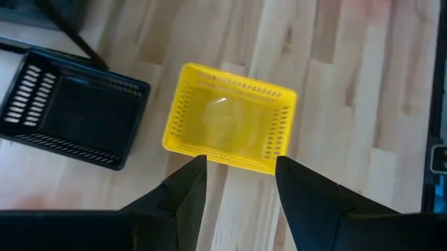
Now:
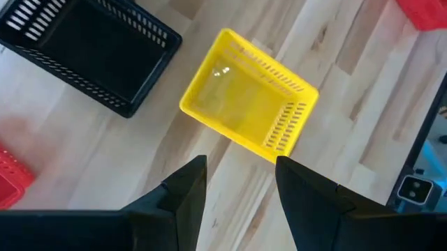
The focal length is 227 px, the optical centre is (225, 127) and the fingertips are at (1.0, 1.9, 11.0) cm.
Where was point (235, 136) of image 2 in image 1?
[229, 160]
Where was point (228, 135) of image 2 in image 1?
[222, 161]
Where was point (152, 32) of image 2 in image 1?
[126, 87]
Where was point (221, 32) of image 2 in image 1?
[183, 67]
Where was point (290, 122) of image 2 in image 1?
[279, 128]
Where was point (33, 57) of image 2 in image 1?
[31, 141]
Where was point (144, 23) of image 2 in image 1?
[116, 82]
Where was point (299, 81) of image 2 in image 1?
[273, 87]
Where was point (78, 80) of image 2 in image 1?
[73, 149]
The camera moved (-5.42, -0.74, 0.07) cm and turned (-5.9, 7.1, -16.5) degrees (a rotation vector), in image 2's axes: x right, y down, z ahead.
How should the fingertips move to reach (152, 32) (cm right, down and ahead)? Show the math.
Match in image 1: (126, 87)
Lens distortion: small
With the camera's turn undone = (126, 87) rotated by (5.9, -7.1, 16.5) degrees = (108, 26)
Shift in x = 108 - 152 = -44 px
Pixels from centre = 108 - 225 = -117 px
Depth = (focal length * move right - pixels from centre * move ahead) / shift = (227 * (-5.42) - (-117) * 0.07) / (-44) = (-1230.34 - (-8.19)) / (-44) = -1222.15 / (-44) = 27.8 cm
Right of the camera = (x - centre x) * depth / focal length = (152 - 225) * 27.8 / 227 = -8.9 cm
Down from the camera = (y - centre y) * depth / focal length = (32 - 127) * 27.8 / 227 = -11.6 cm
From the fingertips = (right, down, depth) - fingertips = (-8.9, -11.6, 27.8) - (1.0, 1.9, 11.0) = (-9.9, -13.5, 16.8) cm
Between the fingers? no
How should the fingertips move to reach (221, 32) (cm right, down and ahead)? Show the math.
Match in image 1: (183, 67)
Lens distortion: small
With the camera's turn undone = (183, 67) rotated by (5.9, -7.1, 16.5) degrees = (175, 25)
Shift in x = 175 - 221 = -46 px
Pixels from centre = 175 - 225 = -50 px
Depth = (focal length * move right - pixels from centre * move ahead) / shift = (227 * (-5.42) - (-50) * 0.07) / (-46) = (-1230.34 - (-3.5)) / (-46) = -1226.84 / (-46) = 26.7 cm
Right of the camera = (x - centre x) * depth / focal length = (221 - 225) * 26.7 / 227 = -0.5 cm
Down from the camera = (y - centre y) * depth / focal length = (32 - 127) * 26.7 / 227 = -11.2 cm
From the fingertips = (right, down, depth) - fingertips = (-0.5, -11.2, 26.7) - (1.0, 1.9, 11.0) = (-1.5, -13.1, 15.7) cm
Between the fingers? no
